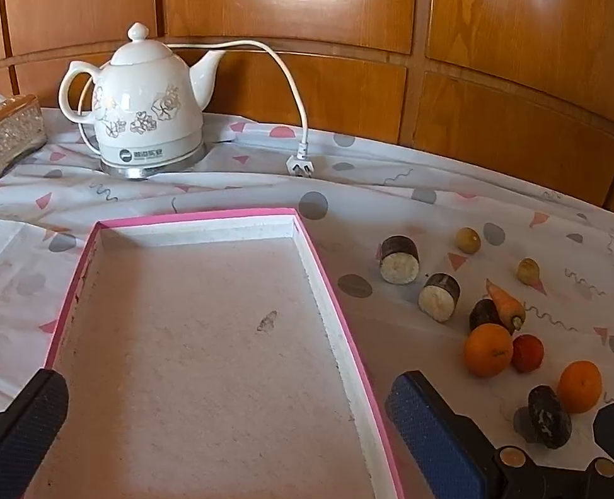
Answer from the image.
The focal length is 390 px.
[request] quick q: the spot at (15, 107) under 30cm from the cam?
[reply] No
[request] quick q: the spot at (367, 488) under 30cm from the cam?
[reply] Yes
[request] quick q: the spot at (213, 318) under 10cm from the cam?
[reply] No
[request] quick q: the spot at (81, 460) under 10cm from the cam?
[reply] No
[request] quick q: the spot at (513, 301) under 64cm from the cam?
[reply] Yes
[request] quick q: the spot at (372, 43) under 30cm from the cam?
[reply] No
